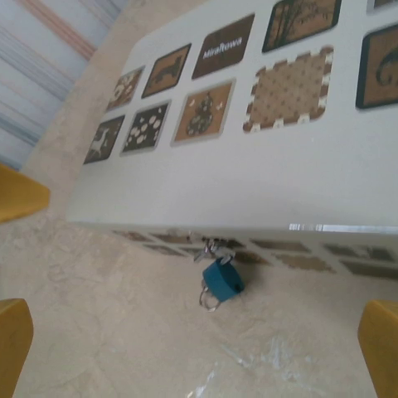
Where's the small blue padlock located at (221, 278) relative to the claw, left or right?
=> Should be right.
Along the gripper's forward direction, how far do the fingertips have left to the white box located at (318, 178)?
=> Roughly 0.041 m ahead of the tips.
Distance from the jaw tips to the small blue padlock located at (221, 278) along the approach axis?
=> Around 0.087 m to go.
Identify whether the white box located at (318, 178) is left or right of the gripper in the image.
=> From what I can see, right.
